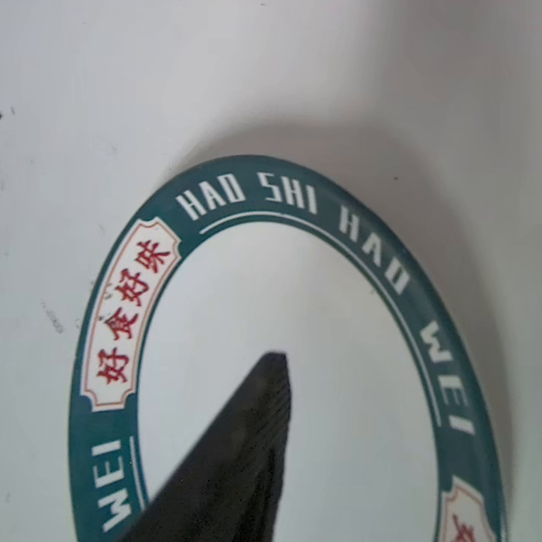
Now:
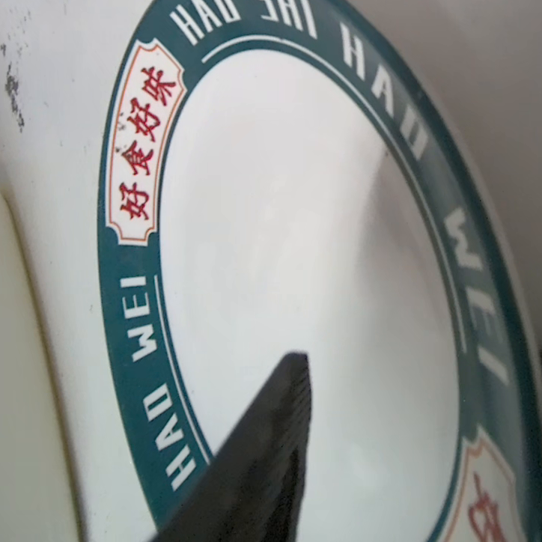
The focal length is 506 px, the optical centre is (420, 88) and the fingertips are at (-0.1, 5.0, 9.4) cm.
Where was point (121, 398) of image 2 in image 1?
out of view
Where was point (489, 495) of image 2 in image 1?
[466, 525]
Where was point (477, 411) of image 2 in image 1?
[452, 465]
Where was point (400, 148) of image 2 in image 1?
[385, 287]
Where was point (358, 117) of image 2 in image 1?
[348, 268]
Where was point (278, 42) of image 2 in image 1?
[278, 216]
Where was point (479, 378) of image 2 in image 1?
[452, 440]
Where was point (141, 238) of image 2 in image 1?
[118, 401]
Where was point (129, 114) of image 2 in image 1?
[118, 284]
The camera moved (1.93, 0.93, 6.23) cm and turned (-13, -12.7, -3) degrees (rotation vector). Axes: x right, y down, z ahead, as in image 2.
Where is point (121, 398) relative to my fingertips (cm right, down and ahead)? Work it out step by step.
Match in image 1: out of view, so can't triangulate
Depth ≈ 18.0 cm
Right of the camera ≈ -10.7 cm
Down from the camera ≈ 10.4 cm
From the fingertips = (right, down, depth) - fingertips = (-10.7, 10.4, 18.0) - (-0.1, 5.0, 9.4) = (-10.6, 5.4, 8.6) cm
Is that point where the fingertips would close? no
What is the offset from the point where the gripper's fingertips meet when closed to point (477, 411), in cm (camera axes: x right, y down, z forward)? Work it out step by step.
Match in image 1: (452, 465)
Lens distortion: small, but non-square pixels can throw off triangulation
Depth ≈ 9.2 cm
Right of the camera ≈ 1.1 cm
Down from the camera ≈ 5.5 cm
From the fingertips = (right, down, depth) - fingertips = (1.1, 5.5, 9.2) - (-0.1, 5.0, 9.4) = (1.2, 0.5, -0.2) cm
Is that point where the fingertips would close? yes
